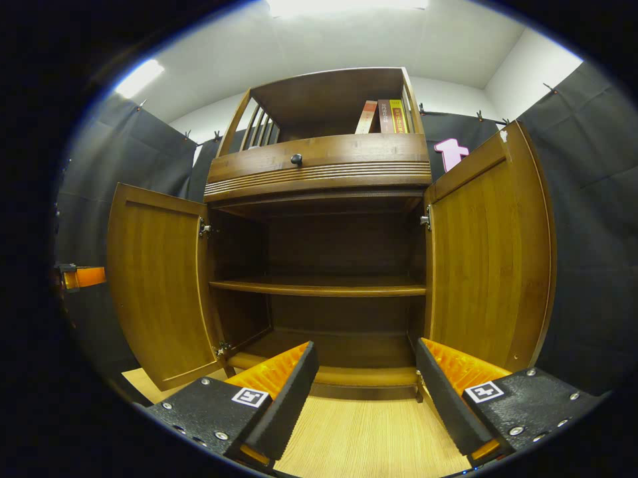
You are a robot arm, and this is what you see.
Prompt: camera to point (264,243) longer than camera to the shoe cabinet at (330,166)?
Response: yes

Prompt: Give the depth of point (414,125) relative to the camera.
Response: 450 millimetres

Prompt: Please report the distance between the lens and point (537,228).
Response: 103 millimetres

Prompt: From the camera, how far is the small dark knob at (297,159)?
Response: 443 millimetres

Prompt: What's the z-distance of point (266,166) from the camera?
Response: 487 millimetres

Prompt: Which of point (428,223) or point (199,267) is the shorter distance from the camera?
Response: point (428,223)

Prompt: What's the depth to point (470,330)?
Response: 206 millimetres

